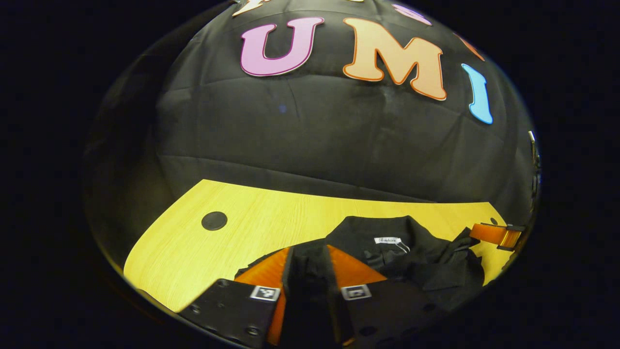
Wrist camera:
* **the yellow table at [242, 222] z-depth:** 23 centimetres.
* **the garment at [412, 256] z-depth:** 17 centimetres.
* **point [193, 189] z-depth:** 29 centimetres.
* **point [360, 258] z-depth:** 18 centimetres.
* **point [278, 269] z-depth:** 9 centimetres.
* **point [200, 96] z-depth:** 39 centimetres.
